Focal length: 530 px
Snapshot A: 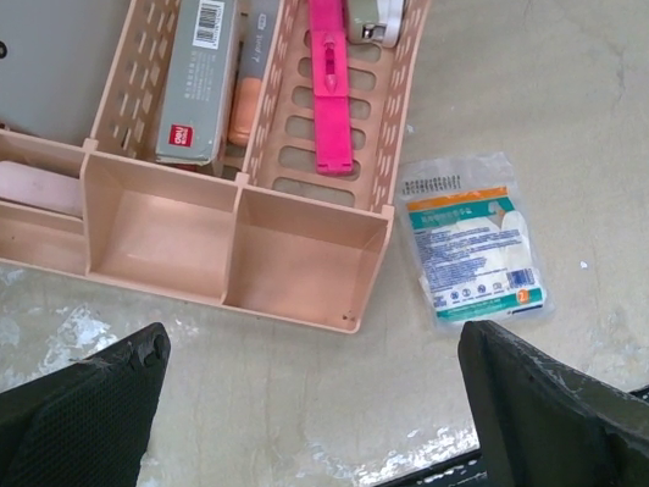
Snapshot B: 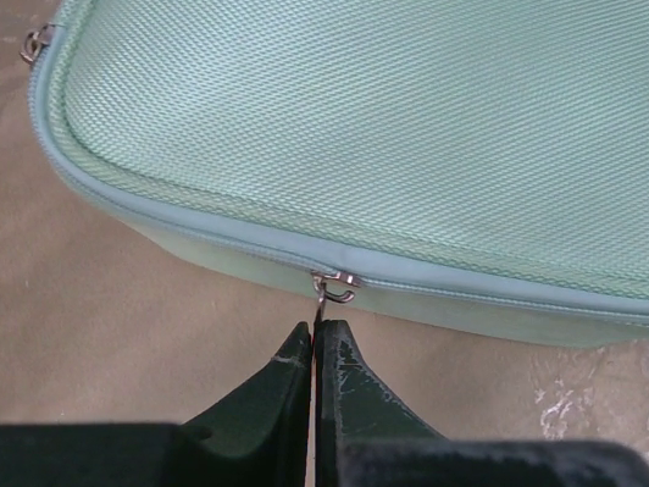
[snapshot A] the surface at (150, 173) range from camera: 28.7 cm
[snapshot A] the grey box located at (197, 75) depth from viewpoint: 31.8 cm
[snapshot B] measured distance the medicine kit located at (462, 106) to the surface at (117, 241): 15.9 cm
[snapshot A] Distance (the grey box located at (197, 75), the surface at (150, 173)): 7.3 cm
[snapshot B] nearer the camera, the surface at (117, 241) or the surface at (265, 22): the surface at (265, 22)
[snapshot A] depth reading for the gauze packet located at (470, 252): 36.5 cm
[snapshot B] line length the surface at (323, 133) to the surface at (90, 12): 7.8 cm
